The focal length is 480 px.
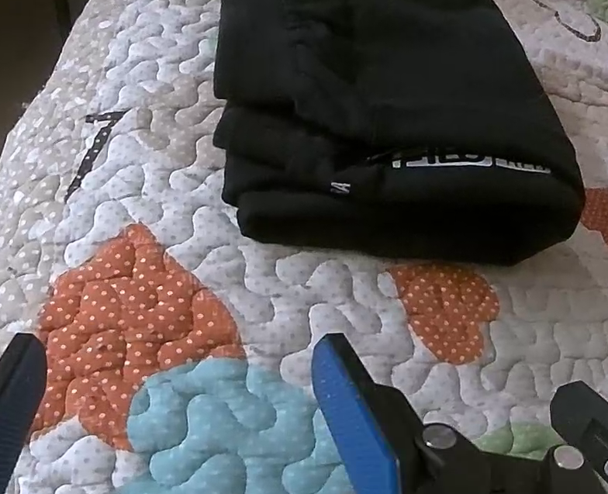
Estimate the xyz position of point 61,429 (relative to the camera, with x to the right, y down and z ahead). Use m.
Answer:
(-0.083, 0.068, 0.147)

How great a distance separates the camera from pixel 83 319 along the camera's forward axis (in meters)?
0.174

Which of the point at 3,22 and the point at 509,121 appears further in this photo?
the point at 3,22

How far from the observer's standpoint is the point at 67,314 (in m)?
0.175

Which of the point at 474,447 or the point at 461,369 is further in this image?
the point at 461,369

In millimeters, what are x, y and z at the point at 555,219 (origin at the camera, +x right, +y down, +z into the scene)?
(124, -11, 208)

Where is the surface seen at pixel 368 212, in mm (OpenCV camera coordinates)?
(28, -14, 200)

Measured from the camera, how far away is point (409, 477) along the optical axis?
0.073 m

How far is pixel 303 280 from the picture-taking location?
0.662 ft

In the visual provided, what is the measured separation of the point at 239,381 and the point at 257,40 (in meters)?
0.148

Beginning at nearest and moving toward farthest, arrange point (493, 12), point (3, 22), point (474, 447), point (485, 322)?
1. point (474, 447)
2. point (485, 322)
3. point (493, 12)
4. point (3, 22)

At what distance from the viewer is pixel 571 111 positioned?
0.349 m

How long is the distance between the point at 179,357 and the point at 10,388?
0.095 m

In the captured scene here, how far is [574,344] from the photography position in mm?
228

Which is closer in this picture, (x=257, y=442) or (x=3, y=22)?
(x=257, y=442)

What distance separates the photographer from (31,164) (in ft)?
0.758

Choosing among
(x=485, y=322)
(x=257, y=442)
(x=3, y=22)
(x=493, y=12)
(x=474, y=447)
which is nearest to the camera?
(x=474, y=447)

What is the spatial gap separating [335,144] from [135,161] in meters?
0.099

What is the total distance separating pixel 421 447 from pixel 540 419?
158 millimetres

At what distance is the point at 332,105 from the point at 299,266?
6.9cm

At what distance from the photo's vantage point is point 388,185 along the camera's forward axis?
0.195 meters

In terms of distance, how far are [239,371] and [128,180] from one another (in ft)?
0.351

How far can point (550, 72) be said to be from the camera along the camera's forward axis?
351mm
